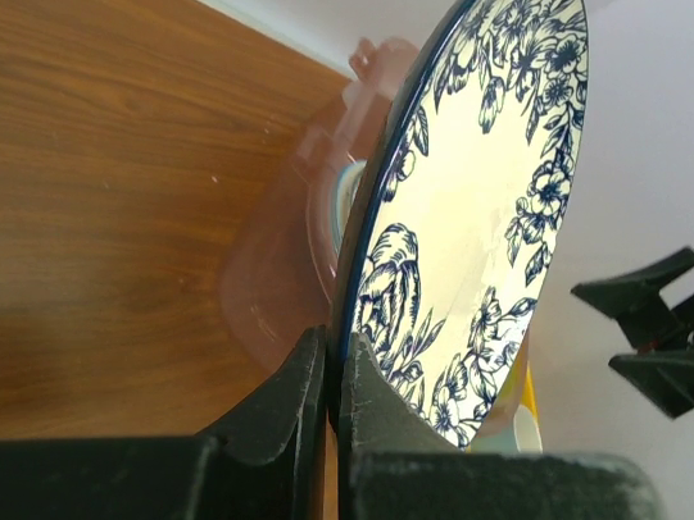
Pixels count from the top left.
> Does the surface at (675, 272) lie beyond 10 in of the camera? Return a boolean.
true
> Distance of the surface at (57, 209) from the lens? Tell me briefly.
I'd estimate 14.2 in.
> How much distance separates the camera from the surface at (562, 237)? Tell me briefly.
The depth is 33.1 in.
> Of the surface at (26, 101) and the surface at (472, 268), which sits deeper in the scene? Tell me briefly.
My answer is the surface at (26, 101).
